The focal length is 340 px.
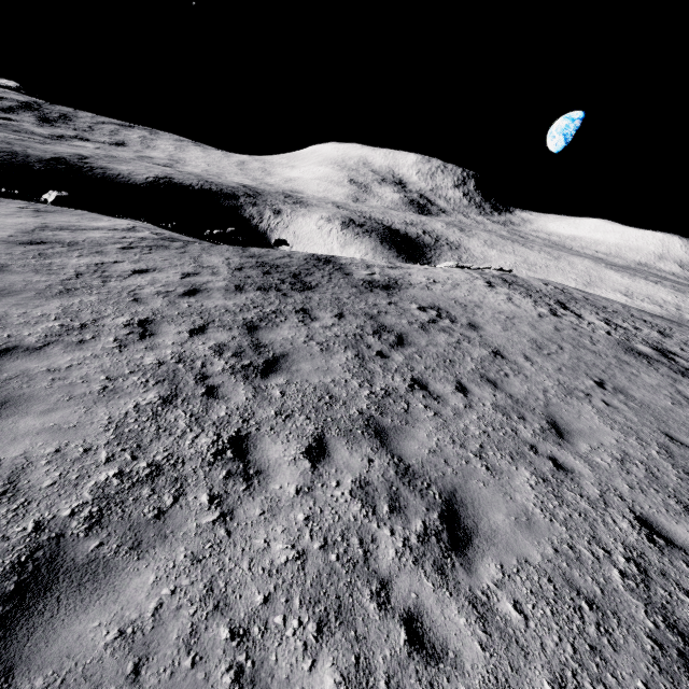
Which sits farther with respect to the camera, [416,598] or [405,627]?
[416,598]

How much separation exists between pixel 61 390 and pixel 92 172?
99482 mm

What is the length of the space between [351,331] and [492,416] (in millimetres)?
4078

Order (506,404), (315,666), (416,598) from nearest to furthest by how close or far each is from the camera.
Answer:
1. (315,666)
2. (416,598)
3. (506,404)

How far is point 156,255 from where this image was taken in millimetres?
11586

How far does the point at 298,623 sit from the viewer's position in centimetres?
283

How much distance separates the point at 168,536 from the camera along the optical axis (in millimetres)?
3246

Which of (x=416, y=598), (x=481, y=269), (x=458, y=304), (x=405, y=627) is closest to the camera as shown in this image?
(x=405, y=627)

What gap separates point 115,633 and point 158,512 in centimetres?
105

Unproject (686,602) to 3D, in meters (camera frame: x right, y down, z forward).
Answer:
(3.81, 2.87, 3.84)

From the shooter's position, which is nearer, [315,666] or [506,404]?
[315,666]

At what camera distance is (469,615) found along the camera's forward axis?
10.4 ft

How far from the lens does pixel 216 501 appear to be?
12.2 ft

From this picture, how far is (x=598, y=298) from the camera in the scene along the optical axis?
27.4m

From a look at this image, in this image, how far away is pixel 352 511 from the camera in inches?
156

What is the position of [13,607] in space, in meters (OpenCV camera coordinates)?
(-2.39, 1.90, 2.48)

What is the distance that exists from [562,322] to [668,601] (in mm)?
14609

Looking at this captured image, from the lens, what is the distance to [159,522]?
335 centimetres

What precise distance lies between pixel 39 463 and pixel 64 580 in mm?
1471

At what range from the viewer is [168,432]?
14.7ft

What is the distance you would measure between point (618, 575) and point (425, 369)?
474cm

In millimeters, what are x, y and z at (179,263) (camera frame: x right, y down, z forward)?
(-5456, -2684, 11375)

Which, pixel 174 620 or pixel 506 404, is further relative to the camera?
pixel 506 404
